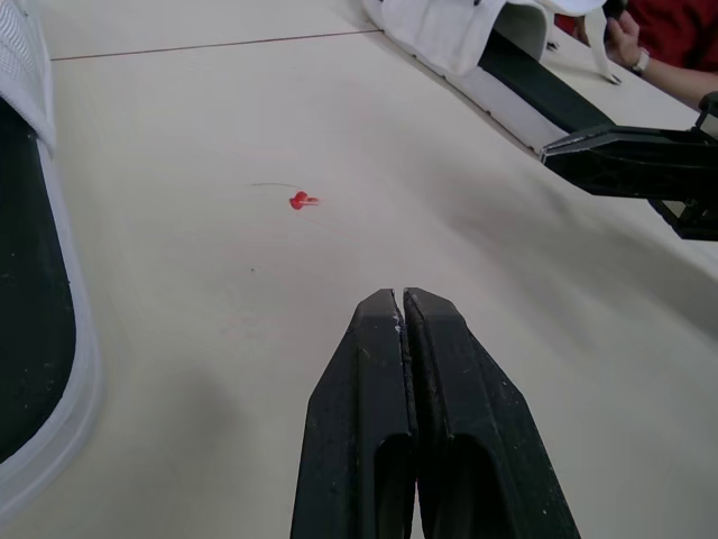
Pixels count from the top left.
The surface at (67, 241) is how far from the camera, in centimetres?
Roughly 13.5 centimetres.
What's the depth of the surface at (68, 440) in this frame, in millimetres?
The camera is 101 millimetres from the surface at (68, 440).
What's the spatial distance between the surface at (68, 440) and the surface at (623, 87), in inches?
23.6 inches or so.
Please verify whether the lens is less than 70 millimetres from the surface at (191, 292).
no
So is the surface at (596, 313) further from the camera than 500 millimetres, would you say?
no
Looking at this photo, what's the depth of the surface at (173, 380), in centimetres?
The depth is 12.6 centimetres.
